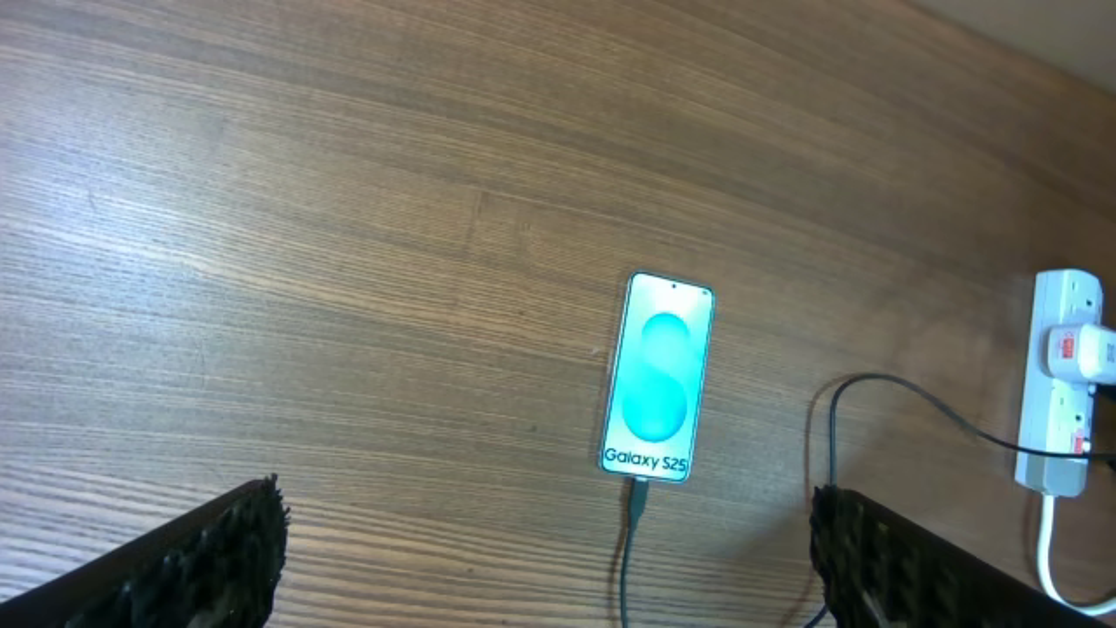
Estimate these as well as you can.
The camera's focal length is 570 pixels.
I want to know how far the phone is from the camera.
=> 0.412 m
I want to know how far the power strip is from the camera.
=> 0.505 m
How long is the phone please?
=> 0.145 m
